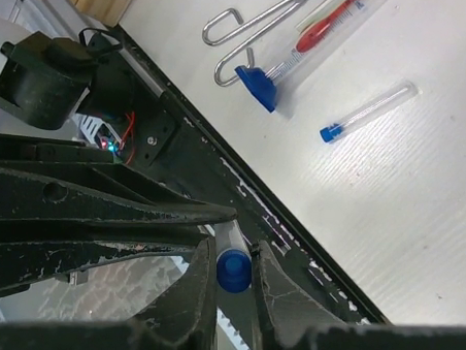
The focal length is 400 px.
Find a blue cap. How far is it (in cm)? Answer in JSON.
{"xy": [234, 262], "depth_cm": 12.7}
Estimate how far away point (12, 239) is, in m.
0.17
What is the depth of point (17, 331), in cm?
3.4
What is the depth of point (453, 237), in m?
0.31
